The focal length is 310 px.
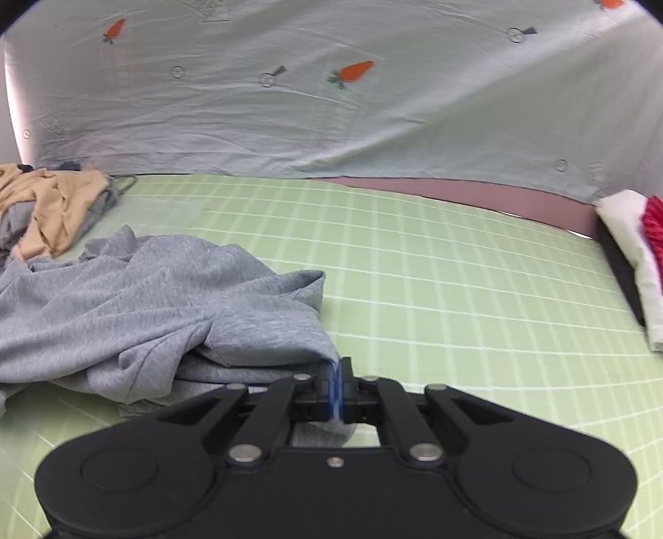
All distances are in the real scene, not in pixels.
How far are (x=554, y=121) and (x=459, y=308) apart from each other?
1.362ft

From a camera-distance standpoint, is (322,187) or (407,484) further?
(322,187)

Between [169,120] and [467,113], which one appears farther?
[169,120]

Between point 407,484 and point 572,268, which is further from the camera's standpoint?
point 572,268

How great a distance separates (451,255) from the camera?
39.7 centimetres

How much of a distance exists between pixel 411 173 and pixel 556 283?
0.30 meters

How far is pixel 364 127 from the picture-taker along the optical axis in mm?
450

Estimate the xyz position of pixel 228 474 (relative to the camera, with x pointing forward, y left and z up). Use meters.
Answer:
(0.048, 0.021, -0.035)

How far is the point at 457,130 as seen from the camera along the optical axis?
44.2 cm

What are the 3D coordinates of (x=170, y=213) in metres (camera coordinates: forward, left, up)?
(0.415, 0.257, 0.114)

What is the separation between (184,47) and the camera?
1.205 feet

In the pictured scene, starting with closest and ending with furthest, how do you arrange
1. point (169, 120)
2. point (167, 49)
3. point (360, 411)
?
point (360, 411) → point (167, 49) → point (169, 120)

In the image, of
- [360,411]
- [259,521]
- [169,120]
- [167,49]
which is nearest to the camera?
[259,521]

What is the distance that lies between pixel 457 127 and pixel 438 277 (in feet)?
0.90

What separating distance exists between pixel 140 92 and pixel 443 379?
700 millimetres

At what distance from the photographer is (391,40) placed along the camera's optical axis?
0.34m

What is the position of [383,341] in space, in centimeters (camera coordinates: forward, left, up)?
(29.0, -4.3, -5.0)

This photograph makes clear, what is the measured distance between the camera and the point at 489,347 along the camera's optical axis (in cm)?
29.3

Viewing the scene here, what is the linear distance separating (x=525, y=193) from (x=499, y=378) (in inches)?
16.13

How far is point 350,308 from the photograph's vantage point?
315 millimetres

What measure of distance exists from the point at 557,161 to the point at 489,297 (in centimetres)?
36.5

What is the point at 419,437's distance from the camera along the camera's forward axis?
0.199 feet

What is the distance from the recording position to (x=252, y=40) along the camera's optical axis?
14.29 inches
